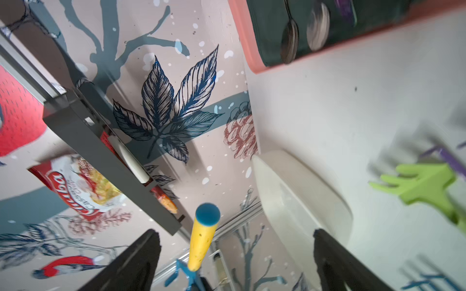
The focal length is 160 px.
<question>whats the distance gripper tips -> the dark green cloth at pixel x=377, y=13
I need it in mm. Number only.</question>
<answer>195</answer>
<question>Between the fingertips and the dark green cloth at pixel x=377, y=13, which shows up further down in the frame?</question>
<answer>the fingertips</answer>
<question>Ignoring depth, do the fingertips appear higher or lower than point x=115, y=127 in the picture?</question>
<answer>lower</answer>
